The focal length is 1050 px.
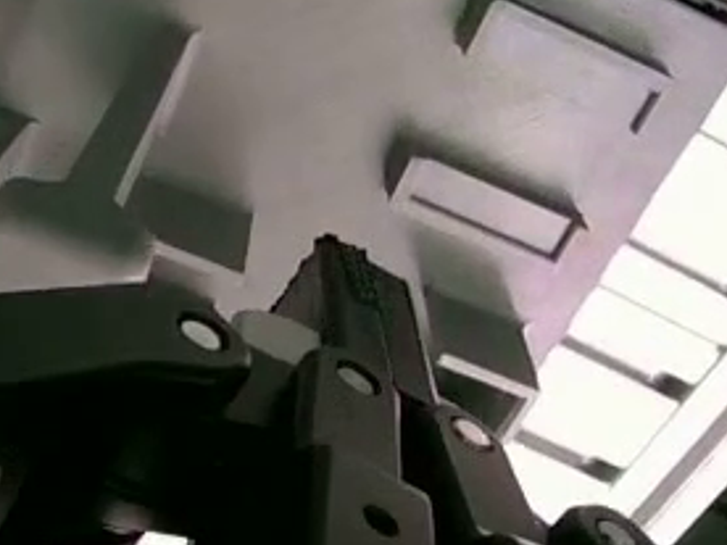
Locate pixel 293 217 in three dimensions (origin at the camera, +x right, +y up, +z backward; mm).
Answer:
(-22, 16, -319)

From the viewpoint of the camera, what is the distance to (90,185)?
187 millimetres

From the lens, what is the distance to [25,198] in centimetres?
17.3

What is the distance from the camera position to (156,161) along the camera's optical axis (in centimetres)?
30.9

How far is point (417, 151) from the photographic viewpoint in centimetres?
31.2

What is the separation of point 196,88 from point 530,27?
9.3 cm

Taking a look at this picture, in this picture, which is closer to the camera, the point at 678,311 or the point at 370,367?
the point at 370,367

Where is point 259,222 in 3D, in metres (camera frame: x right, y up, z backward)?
(-0.032, 0.015, -0.319)

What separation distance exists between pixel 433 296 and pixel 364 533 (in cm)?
24.0

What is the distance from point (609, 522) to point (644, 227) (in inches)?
8.57

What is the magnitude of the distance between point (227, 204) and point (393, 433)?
20.6 centimetres

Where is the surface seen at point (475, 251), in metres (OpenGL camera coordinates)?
(0.034, 0.006, -0.327)

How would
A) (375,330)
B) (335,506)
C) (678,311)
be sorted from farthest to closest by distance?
(678,311) → (375,330) → (335,506)

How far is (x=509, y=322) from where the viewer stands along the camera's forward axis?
0.34 metres

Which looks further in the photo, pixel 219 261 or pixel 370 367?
pixel 219 261

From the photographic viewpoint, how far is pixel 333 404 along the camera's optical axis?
0.379ft

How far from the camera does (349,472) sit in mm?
100

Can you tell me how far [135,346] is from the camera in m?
0.11

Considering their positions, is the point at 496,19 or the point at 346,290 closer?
the point at 346,290

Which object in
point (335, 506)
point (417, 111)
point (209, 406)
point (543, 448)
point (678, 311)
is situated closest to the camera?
point (335, 506)

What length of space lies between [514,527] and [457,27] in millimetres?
206

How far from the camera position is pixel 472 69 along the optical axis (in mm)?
302

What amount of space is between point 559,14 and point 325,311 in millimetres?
178
